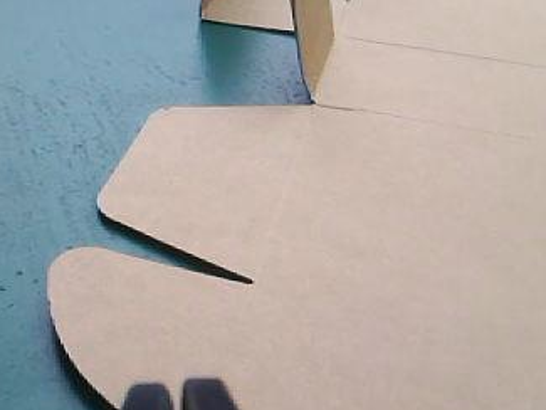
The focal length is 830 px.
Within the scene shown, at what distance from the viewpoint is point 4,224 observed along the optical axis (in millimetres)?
426

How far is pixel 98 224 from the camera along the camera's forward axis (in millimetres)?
433

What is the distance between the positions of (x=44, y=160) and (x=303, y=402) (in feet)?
0.72

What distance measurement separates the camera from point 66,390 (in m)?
0.34

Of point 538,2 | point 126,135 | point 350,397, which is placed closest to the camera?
point 350,397

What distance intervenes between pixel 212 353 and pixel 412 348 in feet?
0.29

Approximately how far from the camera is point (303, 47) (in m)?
0.53

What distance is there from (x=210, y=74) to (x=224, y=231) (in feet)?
0.56

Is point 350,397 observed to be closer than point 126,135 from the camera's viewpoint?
Yes

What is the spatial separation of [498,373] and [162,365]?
14.6 cm

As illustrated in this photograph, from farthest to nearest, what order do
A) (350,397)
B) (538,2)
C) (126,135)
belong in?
(538,2) → (126,135) → (350,397)

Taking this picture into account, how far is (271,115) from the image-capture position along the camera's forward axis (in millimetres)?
533

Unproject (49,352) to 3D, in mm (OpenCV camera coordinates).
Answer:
(-99, 66, 360)

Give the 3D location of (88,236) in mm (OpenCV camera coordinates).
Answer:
(-96, 16, 424)

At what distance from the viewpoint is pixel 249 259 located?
0.42 metres

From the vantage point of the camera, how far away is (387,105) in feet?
1.81

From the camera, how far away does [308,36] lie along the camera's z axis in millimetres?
544

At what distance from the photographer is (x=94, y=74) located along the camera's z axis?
55.9cm

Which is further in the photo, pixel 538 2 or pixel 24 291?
pixel 538 2

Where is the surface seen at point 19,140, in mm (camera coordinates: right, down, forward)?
(-153, -39, 488)

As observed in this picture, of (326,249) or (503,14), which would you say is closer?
(326,249)

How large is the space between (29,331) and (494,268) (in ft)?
0.76

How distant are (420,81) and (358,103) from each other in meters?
0.06
